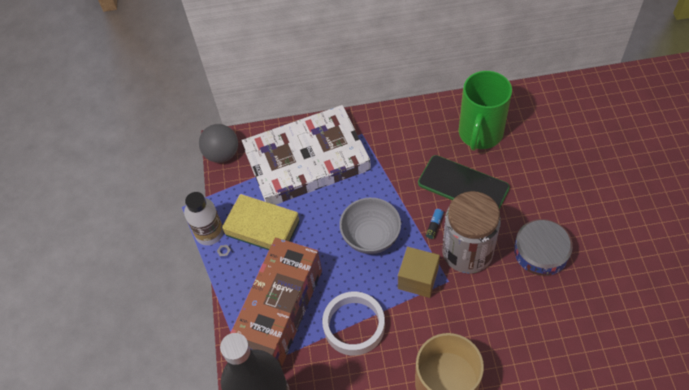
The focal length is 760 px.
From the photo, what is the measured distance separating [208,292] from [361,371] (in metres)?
0.96

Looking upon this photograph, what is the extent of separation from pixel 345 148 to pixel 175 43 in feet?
4.49

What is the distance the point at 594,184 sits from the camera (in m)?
1.25

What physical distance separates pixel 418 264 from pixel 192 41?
5.176ft

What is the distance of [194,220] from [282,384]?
35.3 cm

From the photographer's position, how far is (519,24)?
1.65 m

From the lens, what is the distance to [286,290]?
3.611ft

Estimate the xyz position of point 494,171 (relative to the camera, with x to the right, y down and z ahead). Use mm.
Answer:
(252, -40, 1272)

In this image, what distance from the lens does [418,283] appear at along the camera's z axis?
112.9cm

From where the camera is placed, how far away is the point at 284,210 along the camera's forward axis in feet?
4.01

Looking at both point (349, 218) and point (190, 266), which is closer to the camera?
point (349, 218)

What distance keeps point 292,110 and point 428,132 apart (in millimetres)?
543

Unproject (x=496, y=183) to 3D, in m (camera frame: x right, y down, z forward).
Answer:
(0.250, -0.019, 1.250)

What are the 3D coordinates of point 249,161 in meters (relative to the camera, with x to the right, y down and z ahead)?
(-0.164, -0.058, 1.312)

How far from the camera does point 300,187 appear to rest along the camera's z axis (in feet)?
4.10

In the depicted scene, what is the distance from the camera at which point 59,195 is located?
7.146ft

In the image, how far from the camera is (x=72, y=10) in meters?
2.57

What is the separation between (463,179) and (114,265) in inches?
45.69

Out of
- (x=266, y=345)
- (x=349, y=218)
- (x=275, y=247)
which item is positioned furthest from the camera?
(x=349, y=218)

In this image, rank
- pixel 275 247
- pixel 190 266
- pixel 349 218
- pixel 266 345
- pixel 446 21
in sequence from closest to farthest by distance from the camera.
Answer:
pixel 266 345
pixel 275 247
pixel 349 218
pixel 446 21
pixel 190 266

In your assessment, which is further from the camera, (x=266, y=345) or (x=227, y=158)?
(x=227, y=158)

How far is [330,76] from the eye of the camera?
170.3 centimetres

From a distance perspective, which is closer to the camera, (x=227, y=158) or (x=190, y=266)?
(x=227, y=158)
